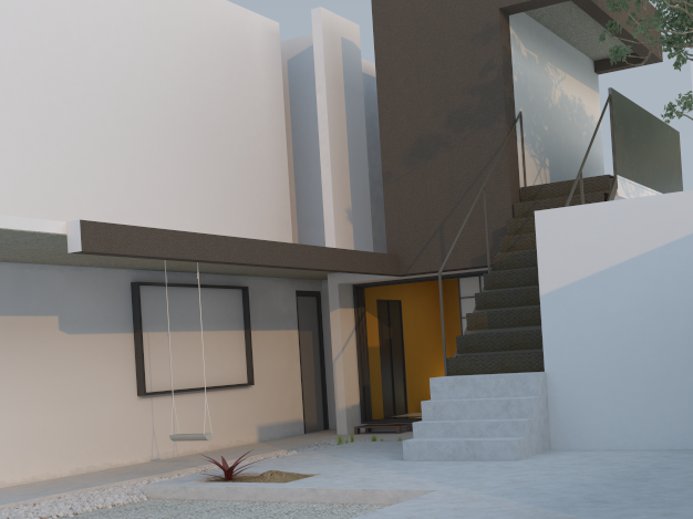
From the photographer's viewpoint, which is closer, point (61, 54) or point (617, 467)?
point (617, 467)

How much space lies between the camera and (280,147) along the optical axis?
13.9 m

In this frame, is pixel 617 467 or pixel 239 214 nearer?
pixel 617 467

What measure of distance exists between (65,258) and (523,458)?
4.84 metres

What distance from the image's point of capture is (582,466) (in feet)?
24.9

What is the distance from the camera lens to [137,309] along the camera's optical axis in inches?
439

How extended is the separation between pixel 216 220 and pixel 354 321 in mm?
2390

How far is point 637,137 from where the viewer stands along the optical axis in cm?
1222

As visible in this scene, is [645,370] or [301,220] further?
[301,220]

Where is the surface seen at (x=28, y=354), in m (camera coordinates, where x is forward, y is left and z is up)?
(9.95, 3.16, -0.96)

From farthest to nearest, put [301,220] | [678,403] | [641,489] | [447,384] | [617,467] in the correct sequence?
[301,220] > [447,384] > [678,403] > [617,467] > [641,489]

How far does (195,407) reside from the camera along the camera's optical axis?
38.9 ft

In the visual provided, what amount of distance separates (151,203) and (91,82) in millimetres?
1476

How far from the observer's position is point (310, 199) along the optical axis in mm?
14567

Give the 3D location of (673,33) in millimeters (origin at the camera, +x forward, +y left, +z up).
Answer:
(10358, -3464, 2389)

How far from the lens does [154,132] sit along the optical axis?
466 inches

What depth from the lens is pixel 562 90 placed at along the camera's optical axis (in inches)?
530

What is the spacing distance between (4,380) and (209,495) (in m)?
2.85

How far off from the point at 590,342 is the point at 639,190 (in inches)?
159

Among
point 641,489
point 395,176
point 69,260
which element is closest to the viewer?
point 641,489

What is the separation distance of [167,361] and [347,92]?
15.6 ft

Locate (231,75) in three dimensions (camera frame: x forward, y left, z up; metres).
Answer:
(13.16, 1.48, 2.39)

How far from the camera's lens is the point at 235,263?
9.83m
